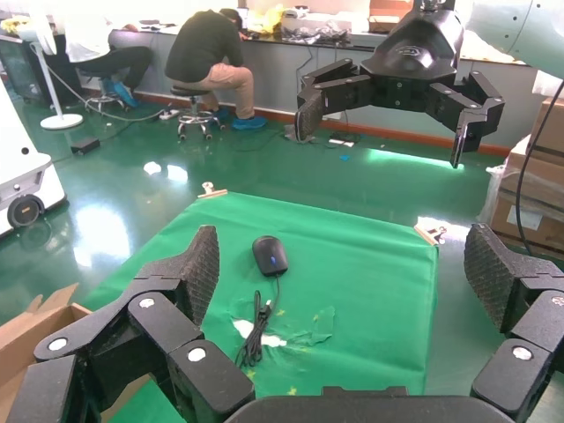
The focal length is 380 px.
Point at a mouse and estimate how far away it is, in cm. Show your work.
Pixel: (270, 255)
Endpoints: (256, 260), (284, 251)
Apparent size = √((284 - 256)² + (260 - 251)²) = 29 px
Real size ≈ 5.8 cm
Distance from the camera = focal length × real size / apparent size = 380 × 5.8 / 29 = 76.0 cm
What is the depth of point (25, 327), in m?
0.557
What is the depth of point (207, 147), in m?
2.935
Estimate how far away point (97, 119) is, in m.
3.307
